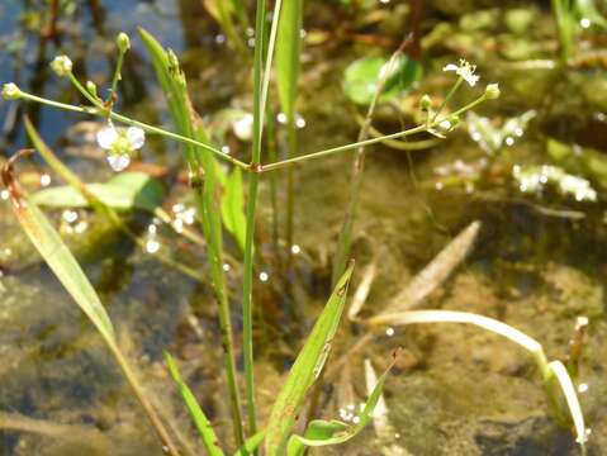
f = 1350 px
What distance separates point x=577, y=84 from the white flower seen at x=121, y=145? Round it.
approximately 11 inches
Guess how far the long green leaf seen at x=204, y=200 is from the lens. Round it.
approximately 14 inches
distance camera point x=577, y=84
Round it.
approximately 22 inches
What's the length of the vector from the long green leaf seen at x=204, y=200 to the floating debris seen at x=436, y=270? Round it.
approximately 5 inches
What distance is the floating debris seen at x=436, y=270 from the camera at? Round it.
approximately 17 inches
